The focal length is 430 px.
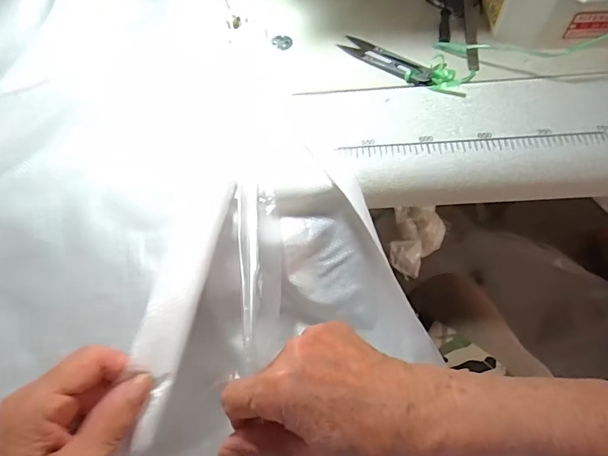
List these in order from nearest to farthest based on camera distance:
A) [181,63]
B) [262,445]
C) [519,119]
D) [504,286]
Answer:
1. [262,445]
2. [519,119]
3. [181,63]
4. [504,286]

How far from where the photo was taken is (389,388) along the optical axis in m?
0.22

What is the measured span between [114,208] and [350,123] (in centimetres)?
21.0

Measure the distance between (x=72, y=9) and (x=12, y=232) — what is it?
21.5 cm

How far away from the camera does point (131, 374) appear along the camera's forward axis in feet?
0.78

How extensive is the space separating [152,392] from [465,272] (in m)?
0.74

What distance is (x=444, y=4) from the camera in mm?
433

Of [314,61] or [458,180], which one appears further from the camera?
[314,61]

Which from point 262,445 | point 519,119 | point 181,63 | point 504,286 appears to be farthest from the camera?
point 504,286

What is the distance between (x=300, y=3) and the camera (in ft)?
1.49

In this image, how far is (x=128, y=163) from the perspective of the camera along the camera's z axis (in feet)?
1.16

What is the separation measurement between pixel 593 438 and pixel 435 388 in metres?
0.08

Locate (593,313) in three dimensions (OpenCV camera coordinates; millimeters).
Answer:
(494, 145, 733)

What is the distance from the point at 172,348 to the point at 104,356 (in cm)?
3.9

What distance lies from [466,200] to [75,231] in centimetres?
31.6

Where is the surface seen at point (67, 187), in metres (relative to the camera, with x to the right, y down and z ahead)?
(-0.187, -0.032, 0.339)

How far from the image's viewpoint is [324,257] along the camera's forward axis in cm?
38.6

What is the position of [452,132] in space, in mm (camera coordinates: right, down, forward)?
(127, -82, 369)

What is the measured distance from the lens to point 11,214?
0.33m

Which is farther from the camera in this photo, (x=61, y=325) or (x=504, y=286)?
(x=504, y=286)

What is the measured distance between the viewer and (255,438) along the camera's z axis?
232 millimetres

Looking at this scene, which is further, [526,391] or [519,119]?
[519,119]

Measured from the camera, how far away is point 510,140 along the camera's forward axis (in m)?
0.36
